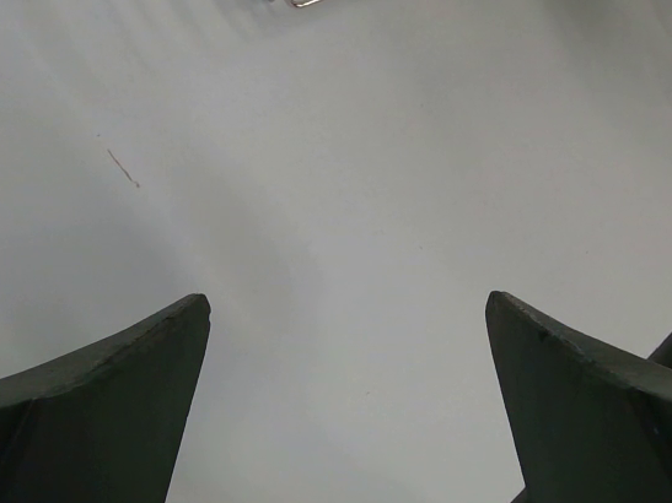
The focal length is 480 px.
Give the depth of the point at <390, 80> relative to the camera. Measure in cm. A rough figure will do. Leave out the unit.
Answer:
30
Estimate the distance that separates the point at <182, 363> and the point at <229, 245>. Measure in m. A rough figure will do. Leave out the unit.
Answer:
0.15
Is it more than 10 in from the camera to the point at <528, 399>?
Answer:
No.
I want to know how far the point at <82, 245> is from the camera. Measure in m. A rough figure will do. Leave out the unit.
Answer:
0.25
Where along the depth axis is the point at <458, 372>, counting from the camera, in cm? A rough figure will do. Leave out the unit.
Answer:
31
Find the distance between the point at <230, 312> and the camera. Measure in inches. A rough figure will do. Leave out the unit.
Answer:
11
